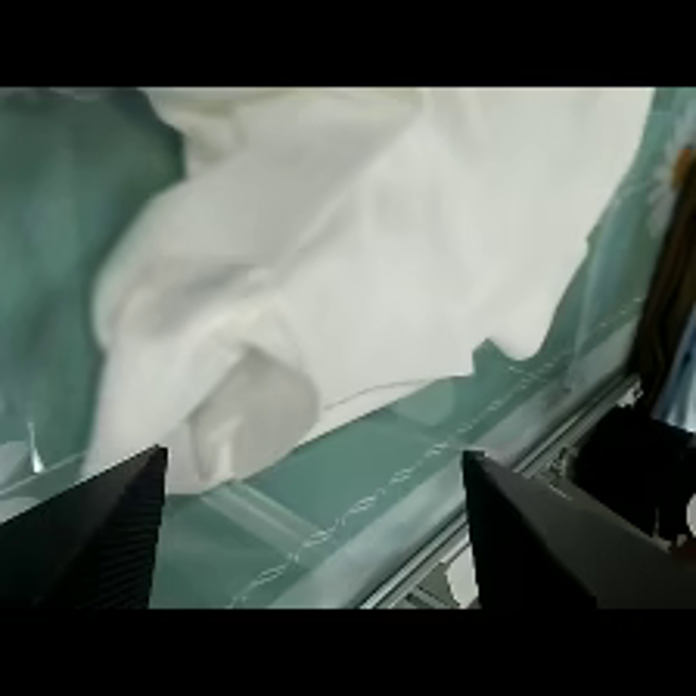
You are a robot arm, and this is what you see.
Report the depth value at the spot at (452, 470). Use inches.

Roughly 18.6 in.

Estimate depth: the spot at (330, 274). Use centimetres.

The camera is 31.8 cm from the spot at (330, 274).

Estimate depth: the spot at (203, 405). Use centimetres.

About 28.5 cm.

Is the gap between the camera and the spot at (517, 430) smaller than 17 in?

No

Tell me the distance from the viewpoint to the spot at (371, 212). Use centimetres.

It's 32.7 cm away.

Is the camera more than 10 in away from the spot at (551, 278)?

Yes

